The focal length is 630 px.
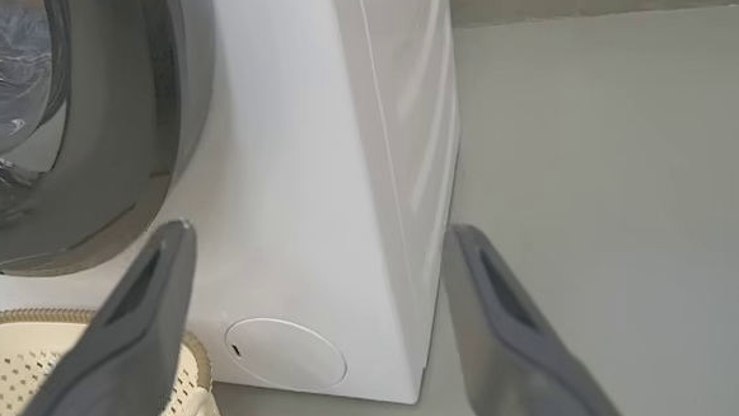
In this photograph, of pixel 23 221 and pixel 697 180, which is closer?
pixel 23 221

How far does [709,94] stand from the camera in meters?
0.796

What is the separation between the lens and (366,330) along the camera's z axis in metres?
0.474

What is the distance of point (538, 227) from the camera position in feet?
2.242

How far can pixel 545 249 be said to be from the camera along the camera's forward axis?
0.658m

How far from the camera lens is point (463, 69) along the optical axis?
94.4 centimetres

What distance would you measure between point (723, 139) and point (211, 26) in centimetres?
63.9

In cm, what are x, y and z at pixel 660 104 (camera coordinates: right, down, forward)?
(36.1, -12.9, 79.8)

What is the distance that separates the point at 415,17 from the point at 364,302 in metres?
0.227

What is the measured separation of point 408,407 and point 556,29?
2.212 ft

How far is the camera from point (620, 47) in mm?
914

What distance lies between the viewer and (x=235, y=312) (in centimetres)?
49.2

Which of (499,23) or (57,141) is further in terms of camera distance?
(499,23)

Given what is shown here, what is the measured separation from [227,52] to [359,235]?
14.8 centimetres

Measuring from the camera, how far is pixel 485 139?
2.649 feet

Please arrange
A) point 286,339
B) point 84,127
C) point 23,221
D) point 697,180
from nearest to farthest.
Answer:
point 84,127 < point 23,221 < point 286,339 < point 697,180

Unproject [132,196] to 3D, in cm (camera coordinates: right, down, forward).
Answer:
(-13.6, -0.5, 35.0)

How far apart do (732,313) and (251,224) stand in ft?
1.380

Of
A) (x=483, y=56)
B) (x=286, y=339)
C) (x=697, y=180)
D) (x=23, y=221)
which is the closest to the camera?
(x=23, y=221)

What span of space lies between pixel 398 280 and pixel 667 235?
33.1 centimetres

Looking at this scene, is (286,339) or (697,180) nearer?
(286,339)

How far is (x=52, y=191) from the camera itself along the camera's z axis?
0.375m

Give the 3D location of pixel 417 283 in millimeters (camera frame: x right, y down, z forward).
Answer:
(39, 60, 515)
